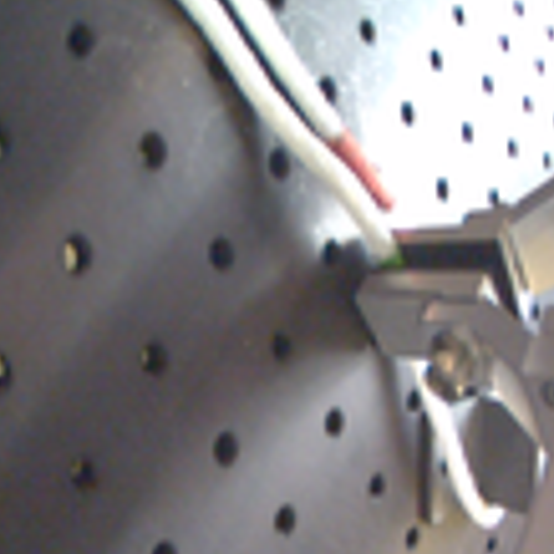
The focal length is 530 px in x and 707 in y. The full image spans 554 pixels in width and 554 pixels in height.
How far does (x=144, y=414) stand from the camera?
11.4 centimetres

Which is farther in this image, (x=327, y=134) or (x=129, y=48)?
(x=327, y=134)

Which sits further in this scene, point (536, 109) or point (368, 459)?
point (536, 109)

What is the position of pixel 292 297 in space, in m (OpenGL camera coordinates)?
(0.004, -0.004, -0.137)

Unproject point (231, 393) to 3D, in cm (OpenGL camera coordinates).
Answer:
(-1.1, -2.1, -12.6)

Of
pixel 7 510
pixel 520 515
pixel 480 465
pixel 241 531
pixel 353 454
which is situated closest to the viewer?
pixel 7 510

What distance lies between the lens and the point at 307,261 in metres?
0.141

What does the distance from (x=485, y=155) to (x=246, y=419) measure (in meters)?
0.125

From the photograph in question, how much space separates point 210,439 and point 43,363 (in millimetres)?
42

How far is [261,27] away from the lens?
0.128 metres

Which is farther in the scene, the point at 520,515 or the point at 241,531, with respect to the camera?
the point at 520,515

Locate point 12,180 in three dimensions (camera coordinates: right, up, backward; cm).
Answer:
(-5.3, 1.5, -9.8)

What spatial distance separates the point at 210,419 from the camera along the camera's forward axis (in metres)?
0.123

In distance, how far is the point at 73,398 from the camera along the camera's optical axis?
105 millimetres

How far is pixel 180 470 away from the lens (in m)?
0.118

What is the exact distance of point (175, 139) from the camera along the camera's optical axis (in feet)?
0.391

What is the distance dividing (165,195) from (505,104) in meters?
0.153

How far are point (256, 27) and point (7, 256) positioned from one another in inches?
2.83

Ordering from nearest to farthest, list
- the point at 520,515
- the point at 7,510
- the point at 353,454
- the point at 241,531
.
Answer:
the point at 7,510, the point at 241,531, the point at 353,454, the point at 520,515

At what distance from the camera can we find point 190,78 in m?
0.122

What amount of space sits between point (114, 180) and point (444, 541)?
143 millimetres

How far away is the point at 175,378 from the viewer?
4.65 inches

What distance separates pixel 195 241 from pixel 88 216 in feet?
0.084
